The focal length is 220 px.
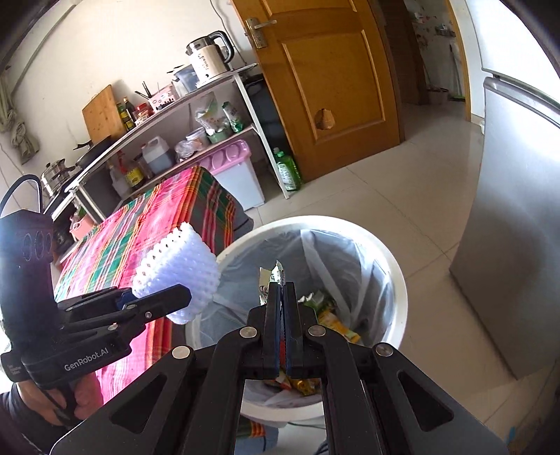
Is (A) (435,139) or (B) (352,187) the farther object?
(A) (435,139)

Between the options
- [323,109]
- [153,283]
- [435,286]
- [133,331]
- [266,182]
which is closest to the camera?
[133,331]

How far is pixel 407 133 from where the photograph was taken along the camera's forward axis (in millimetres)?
1337

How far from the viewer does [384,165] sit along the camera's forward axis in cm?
111.8

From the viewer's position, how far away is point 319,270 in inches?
12.47

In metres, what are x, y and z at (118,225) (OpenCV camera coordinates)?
(-0.426, -0.026, 0.456)

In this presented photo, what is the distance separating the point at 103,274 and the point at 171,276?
0.988ft

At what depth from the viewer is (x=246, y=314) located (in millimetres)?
302

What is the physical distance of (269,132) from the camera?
111.9cm

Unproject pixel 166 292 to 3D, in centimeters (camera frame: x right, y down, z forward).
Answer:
(-8.2, 4.1, 13.9)

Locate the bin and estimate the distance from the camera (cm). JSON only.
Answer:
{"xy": [396, 280], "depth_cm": 18.1}

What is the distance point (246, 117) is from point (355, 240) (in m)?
1.234

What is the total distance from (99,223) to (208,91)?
93.7 centimetres

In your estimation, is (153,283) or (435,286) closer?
(153,283)

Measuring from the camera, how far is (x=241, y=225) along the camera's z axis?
631mm

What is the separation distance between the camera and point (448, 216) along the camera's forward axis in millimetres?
723

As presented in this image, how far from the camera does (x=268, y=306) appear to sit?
9.6 cm

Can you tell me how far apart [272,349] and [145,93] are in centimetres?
130.2
